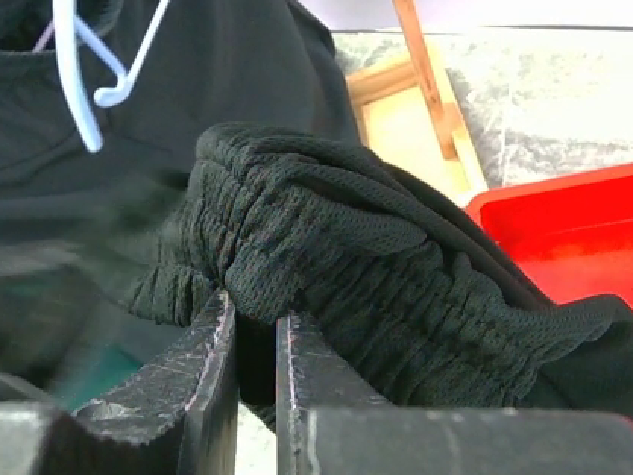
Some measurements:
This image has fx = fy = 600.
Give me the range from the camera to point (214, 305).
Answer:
Roughly 0.126m.
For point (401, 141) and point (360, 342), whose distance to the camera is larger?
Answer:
It would be point (401, 141).
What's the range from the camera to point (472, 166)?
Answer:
The camera is 0.633m from point (472, 166).
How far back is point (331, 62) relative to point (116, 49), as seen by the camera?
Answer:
By about 0.275m.
